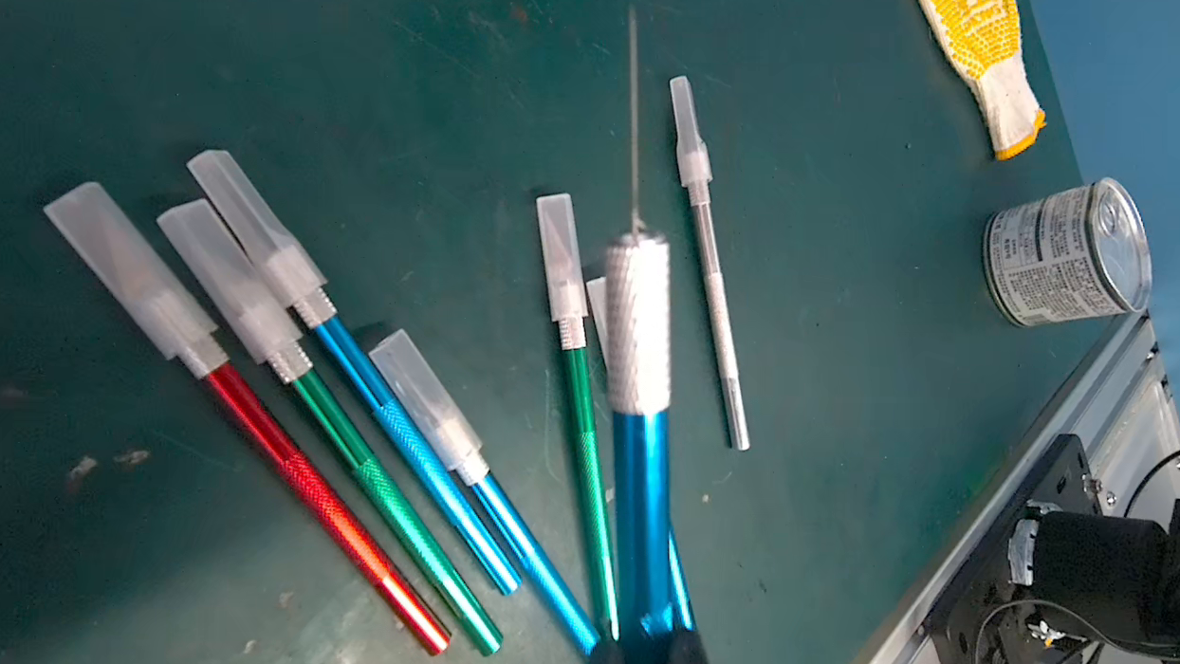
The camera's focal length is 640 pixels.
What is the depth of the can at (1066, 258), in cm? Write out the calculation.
Real span ≈ 7.0 cm
Edges: (1056, 192), (1077, 319)
Apparent span = √((1077 - 1056)² + (319 - 192)²) = 129 px
Depth = focal length × real span / apparent span = 640 × 7.0 / 129 = 34.7 cm
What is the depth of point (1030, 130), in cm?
42.5
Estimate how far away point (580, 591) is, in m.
0.210
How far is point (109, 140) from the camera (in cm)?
15.3
